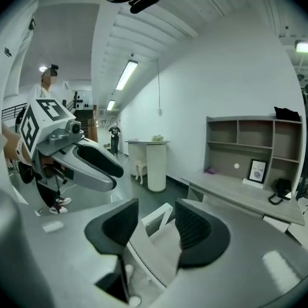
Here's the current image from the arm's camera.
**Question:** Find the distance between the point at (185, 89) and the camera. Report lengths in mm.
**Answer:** ~1113 millimetres

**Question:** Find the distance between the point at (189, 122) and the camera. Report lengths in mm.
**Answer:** ~1152 millimetres

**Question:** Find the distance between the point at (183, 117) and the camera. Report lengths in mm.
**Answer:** ~1234 millimetres

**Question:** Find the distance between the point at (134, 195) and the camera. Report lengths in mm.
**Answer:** ~1241 millimetres

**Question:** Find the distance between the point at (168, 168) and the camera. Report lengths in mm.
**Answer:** ~1658 millimetres

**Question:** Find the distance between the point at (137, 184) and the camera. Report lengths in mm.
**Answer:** ~1564 millimetres

